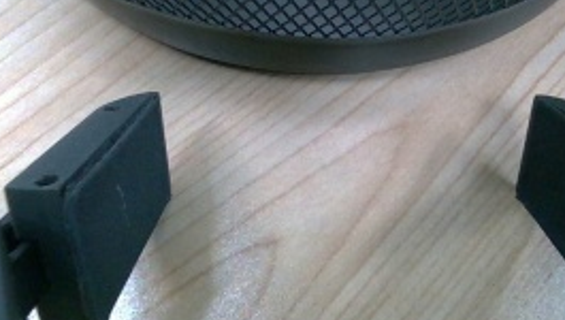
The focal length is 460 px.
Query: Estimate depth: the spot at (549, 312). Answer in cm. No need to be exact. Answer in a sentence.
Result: The photo places the spot at (549, 312) at a depth of 13 cm.
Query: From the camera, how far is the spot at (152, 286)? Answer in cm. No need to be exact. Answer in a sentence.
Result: The distance from the camera to the spot at (152, 286) is 13 cm.
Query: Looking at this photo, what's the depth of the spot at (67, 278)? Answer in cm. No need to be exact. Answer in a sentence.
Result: The spot at (67, 278) lies at roughly 8 cm from the camera.
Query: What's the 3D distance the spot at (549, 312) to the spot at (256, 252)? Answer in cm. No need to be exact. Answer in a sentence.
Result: The actual distance between the spot at (549, 312) and the spot at (256, 252) is close to 8 cm.
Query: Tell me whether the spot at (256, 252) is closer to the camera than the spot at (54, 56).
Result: yes
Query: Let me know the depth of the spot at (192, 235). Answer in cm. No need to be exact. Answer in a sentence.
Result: Looking through the camera, the spot at (192, 235) is about 14 cm away.
